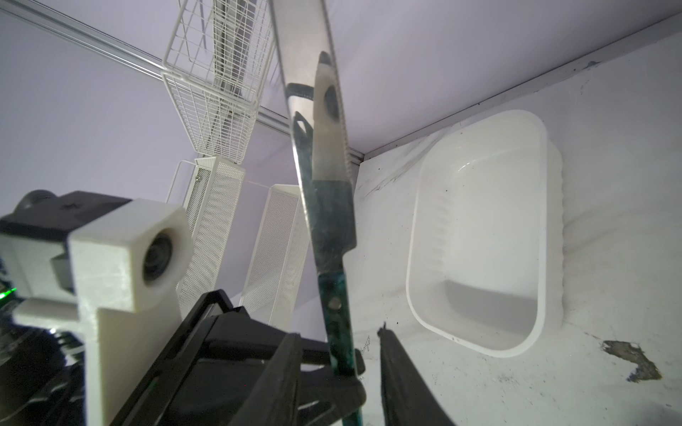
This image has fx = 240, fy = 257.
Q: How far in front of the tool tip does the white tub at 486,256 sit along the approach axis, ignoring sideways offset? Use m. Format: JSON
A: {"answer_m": 0.187}
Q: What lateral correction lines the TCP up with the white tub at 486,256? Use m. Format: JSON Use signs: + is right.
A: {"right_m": 0.198}
